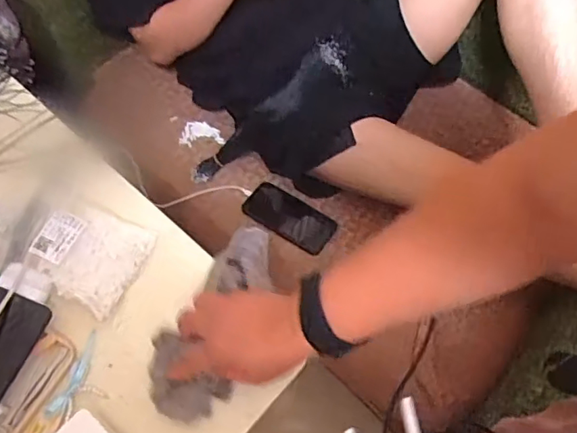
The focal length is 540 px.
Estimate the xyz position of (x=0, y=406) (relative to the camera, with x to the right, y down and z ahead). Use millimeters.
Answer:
(-273, 180, 511)

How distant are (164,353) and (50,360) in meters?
0.12

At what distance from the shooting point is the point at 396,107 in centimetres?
102.9

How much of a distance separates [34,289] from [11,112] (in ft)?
0.79

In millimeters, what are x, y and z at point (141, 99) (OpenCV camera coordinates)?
(-288, -229, 1061)

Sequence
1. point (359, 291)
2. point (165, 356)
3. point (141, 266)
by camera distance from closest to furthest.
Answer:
point (359, 291) → point (165, 356) → point (141, 266)

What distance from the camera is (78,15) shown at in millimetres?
1023

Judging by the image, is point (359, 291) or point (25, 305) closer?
point (359, 291)

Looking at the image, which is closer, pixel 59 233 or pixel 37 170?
pixel 59 233

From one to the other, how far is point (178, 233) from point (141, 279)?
0.06 metres

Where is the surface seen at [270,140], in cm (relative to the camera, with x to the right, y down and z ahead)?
(-3.2, -14.0, 99.7)

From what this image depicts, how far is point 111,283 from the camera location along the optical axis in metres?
0.55

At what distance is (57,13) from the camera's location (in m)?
0.99

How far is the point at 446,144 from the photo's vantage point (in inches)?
45.34

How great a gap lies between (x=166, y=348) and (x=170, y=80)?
718mm

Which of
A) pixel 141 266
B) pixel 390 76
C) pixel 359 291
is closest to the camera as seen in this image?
pixel 359 291

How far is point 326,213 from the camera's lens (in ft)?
3.30

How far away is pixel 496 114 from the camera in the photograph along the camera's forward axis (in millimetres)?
1143

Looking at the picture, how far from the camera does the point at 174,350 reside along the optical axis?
0.52 metres

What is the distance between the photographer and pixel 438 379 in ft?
2.65

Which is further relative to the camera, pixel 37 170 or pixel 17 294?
pixel 37 170

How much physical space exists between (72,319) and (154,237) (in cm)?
11.7

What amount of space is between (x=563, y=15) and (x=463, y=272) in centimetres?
53.7
